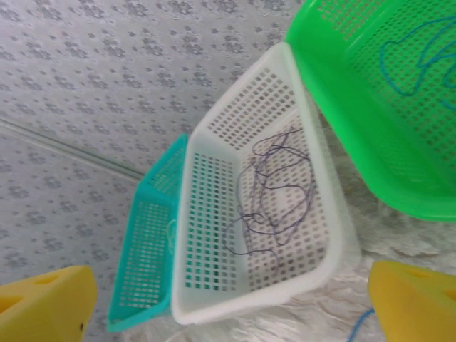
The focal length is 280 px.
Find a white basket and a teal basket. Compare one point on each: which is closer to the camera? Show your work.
White basket: at (219, 284), depth ~ 40.2 cm
Teal basket: at (141, 293), depth ~ 58.9 cm
Comparison: 40.2 < 58.9
Closer: white basket
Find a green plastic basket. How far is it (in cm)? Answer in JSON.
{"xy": [365, 53], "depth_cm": 39.8}
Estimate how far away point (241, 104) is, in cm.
48.5
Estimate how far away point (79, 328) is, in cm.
8.5
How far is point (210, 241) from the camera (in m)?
0.438
